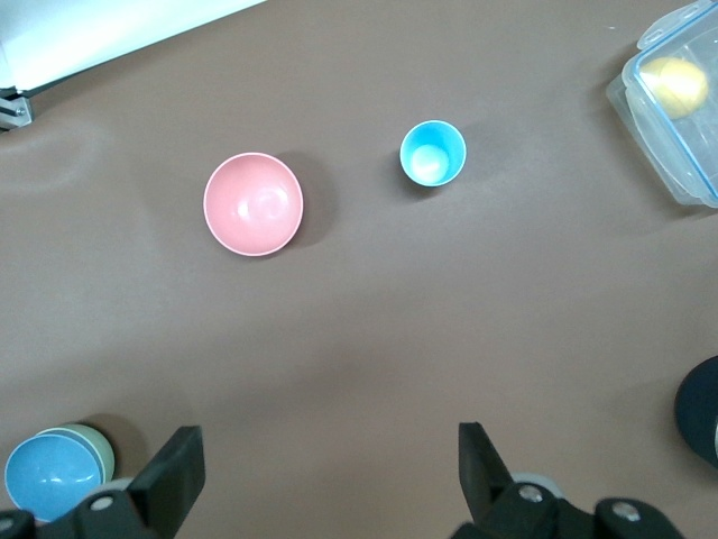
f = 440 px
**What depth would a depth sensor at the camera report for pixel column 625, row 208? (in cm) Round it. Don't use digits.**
Fifty-six centimetres

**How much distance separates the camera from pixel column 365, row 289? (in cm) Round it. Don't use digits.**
Sixty-one centimetres

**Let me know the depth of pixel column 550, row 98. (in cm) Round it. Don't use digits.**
Fifty-six centimetres

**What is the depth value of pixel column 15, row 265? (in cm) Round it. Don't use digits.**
Sixty-seven centimetres

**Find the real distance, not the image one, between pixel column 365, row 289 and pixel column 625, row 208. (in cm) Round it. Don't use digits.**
Thirty-six centimetres

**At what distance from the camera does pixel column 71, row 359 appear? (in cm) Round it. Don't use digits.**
Sixty-seven centimetres

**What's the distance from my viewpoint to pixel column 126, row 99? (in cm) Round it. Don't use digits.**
Sixty-two centimetres

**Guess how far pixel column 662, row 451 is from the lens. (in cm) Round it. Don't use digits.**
Fifty-nine centimetres

